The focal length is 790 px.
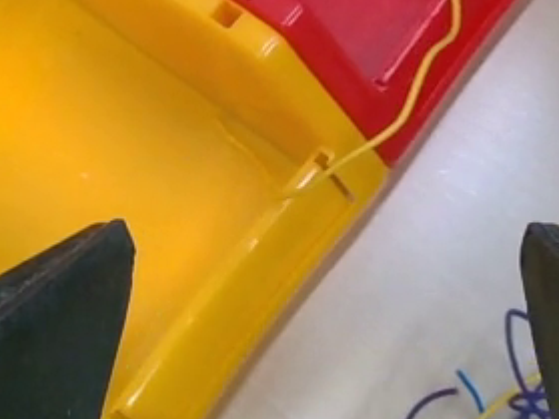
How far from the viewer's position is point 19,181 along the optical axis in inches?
11.16

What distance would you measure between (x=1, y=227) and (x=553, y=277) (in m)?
0.207

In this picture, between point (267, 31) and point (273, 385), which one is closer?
point (267, 31)

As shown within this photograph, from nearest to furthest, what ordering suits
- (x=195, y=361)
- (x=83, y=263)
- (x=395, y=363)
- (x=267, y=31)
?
1. (x=83, y=263)
2. (x=267, y=31)
3. (x=195, y=361)
4. (x=395, y=363)

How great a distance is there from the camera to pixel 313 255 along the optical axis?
0.237 metres

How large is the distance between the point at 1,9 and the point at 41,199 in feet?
0.249

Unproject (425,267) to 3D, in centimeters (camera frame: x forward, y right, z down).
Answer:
(26.7, 5.0, 2.0)

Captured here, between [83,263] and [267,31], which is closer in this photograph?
[83,263]

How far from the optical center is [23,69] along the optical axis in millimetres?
292

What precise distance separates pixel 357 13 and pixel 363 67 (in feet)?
0.071

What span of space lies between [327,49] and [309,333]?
0.101 meters

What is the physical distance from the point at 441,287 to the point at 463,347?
0.069 feet

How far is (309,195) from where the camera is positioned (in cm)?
23.2

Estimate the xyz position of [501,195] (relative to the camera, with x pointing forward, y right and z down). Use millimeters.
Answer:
(270, 78, -5)

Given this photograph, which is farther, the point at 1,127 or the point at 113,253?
the point at 1,127

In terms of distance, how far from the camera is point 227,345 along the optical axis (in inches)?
9.07

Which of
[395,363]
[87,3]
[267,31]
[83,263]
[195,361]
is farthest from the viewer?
[87,3]

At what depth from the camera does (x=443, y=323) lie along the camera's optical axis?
26.3 centimetres

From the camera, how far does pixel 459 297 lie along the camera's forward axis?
0.867 ft

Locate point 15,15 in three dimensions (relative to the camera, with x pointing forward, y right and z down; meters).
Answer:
(0.297, -0.098, -0.073)

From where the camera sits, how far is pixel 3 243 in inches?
10.99

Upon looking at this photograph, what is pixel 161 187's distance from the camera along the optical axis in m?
0.279

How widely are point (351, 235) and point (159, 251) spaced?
0.216 ft
